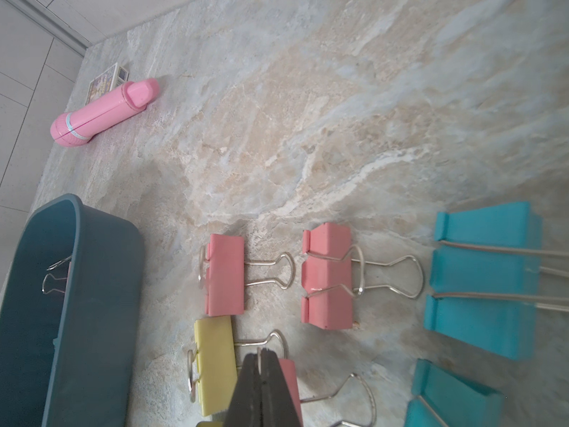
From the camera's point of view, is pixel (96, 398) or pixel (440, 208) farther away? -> pixel (96, 398)
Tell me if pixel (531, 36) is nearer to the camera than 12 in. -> yes
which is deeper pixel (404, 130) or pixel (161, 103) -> pixel (161, 103)
